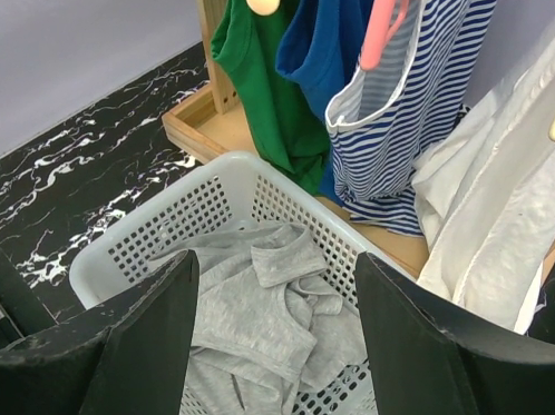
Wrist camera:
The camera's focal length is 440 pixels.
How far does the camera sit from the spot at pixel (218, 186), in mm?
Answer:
569 mm
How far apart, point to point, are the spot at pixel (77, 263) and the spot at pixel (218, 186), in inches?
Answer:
7.6 in
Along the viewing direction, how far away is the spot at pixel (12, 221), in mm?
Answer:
638 mm
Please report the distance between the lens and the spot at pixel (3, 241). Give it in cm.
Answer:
61.9 cm
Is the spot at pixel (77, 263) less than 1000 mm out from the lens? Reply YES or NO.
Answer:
YES
